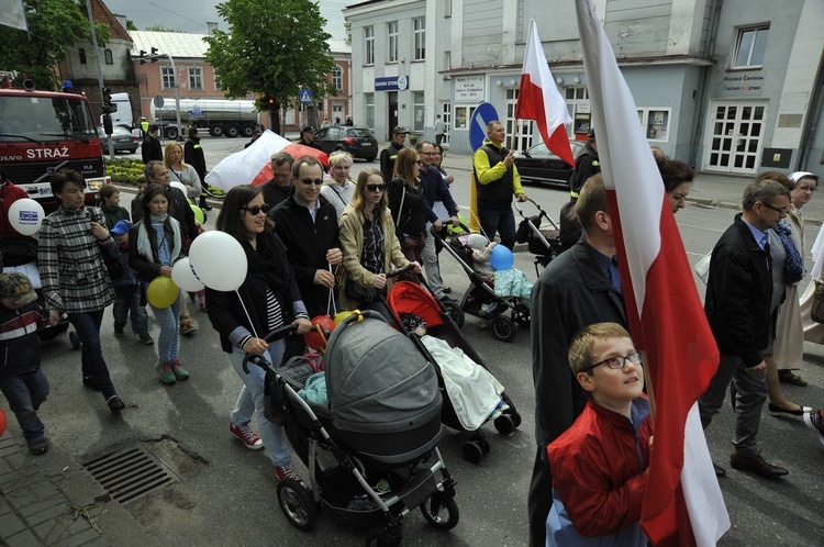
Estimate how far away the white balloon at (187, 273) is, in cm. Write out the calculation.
Endpoints: (178, 260), (196, 292)
True span: about 31.2 cm
Span in the image = sqrt((196 - 178)^2 + (292 - 260)^2) = 37 px
Focal length: about 560 px
Distance = focal length * true span / span in the image = 560 * 31.2 / 37 = 472.2 cm
